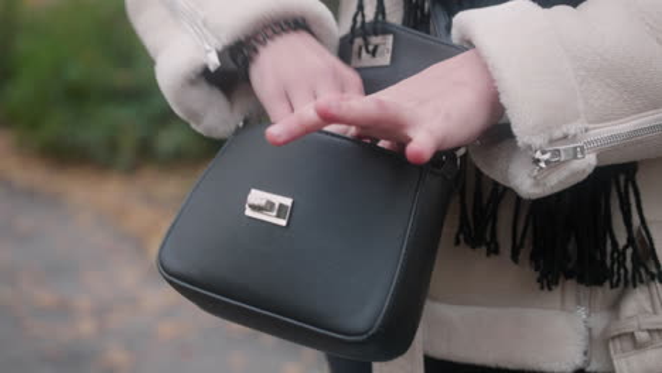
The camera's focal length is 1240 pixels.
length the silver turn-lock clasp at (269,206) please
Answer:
32mm
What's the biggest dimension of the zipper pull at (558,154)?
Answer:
36mm
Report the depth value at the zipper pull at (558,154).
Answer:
865mm
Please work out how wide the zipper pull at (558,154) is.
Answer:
10mm
